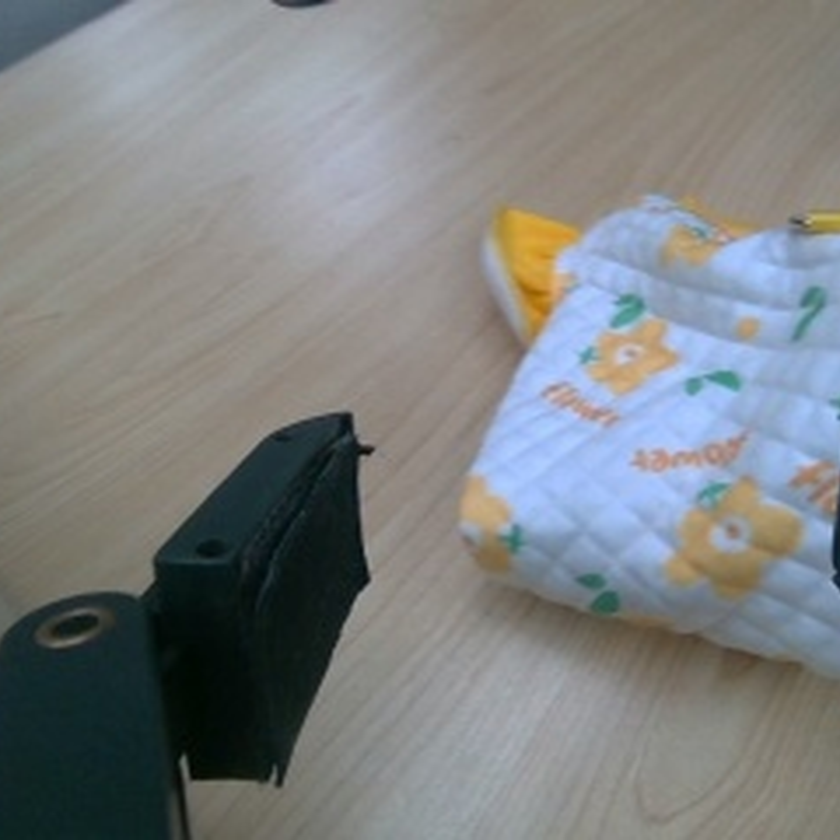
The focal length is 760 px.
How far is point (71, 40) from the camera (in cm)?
42.2
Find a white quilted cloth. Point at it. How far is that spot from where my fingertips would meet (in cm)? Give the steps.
Where the fingertips would meet: pixel (586, 470), depth ≈ 11.4 cm
White quilted cloth: pixel (649, 509), depth ≈ 18.6 cm
Forward = object depth − fingertip depth = 18.6 − 11.4 = 7.2 cm
Right of the fingertips ≈ 2.1 cm
Down from the fingertips ≈ 1.4 cm
Straight-line distance = √(forward² + right² + down²) = √(7.2² + 2.1² + 1.4²) = 7.6 cm
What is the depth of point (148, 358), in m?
0.287
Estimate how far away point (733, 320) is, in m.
0.207
